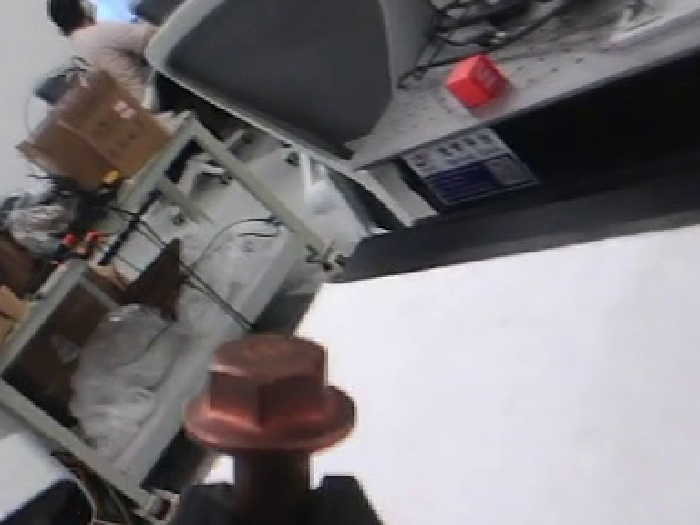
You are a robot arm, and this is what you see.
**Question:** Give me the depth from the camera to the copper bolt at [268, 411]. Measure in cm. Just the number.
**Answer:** 10.0

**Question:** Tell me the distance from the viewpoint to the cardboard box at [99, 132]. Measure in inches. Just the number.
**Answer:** 114.7

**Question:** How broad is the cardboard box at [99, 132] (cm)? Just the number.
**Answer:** 33.4

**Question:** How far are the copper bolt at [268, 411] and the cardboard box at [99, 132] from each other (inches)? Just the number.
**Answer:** 114.3

